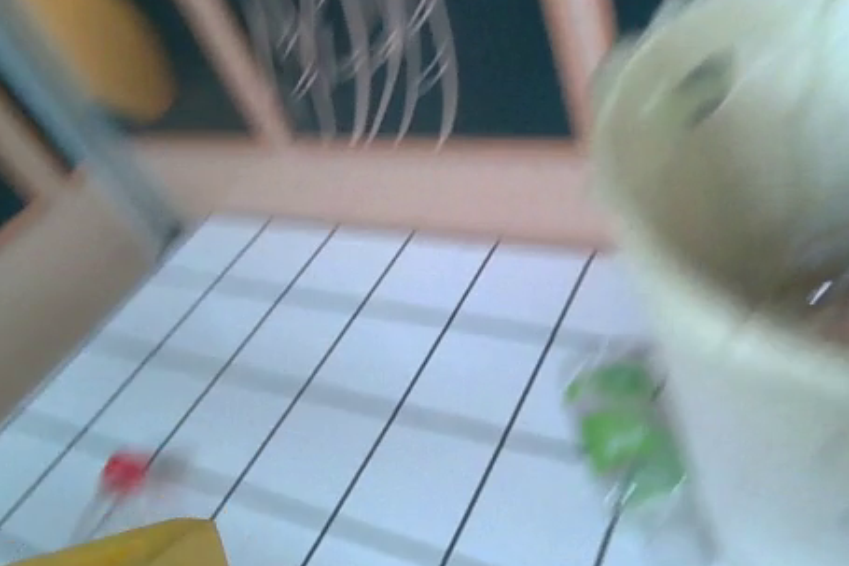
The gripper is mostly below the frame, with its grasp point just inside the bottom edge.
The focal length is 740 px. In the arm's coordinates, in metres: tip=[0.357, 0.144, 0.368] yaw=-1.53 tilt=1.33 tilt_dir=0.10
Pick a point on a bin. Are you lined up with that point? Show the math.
Bin: at (821, 443)
Where the gripper would land if lowered straight down: below the picture
Error right in the picture ≈ 0.057 m
Error up in the picture ≈ 0.073 m
Picture right, in the arm's axes = (cos(yaw), sin(yaw)) = (cos(-1.53), sin(-1.53)) = (0.041, -0.999)
Picture up, in the arm's axes = (-sin(yaw), cos(yaw)) = (0.999, 0.041)
Move = error right × picture right + error up × picture up = 0.057 × (0.041, -0.999) + 0.073 × (0.999, 0.041) = (0.075, -0.054) m
Goal = tip + move = (0.357, 0.144) + (0.075, -0.054) = (0.432, 0.090) m
Distance to move = √(0.075² + (-0.054)²) = 0.092 m
Lined up (within 0.02 m)? 0.092 ≥ 0.02, so no
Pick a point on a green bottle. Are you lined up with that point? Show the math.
Green bottle: at (624, 426)
Where the gripper would land if lowered straight down: below the picture
Error right in the picture ≈ -0.010 m
Error up in the picture ≈ 0.245 m
Picture right, in the arm's axes = (cos(yaw), sin(yaw)) = (cos(-1.53), sin(-1.53)) = (0.041, -0.999)
Picture up, in the arm's axes = (-sin(yaw), cos(yaw)) = (0.999, 0.041)
Move = error right × picture right + error up × picture up = -0.010 × (0.041, -0.999) + 0.245 × (0.999, 0.041) = (0.244, 0.020) m
Goal = tip + move = (0.357, 0.144) + (0.244, 0.020) = (0.601, 0.164) m
Distance to move = √(0.244² + 0.020²) = 0.245 m
Lined up (within 0.02 m)? 0.245 ≥ 0.02, so no
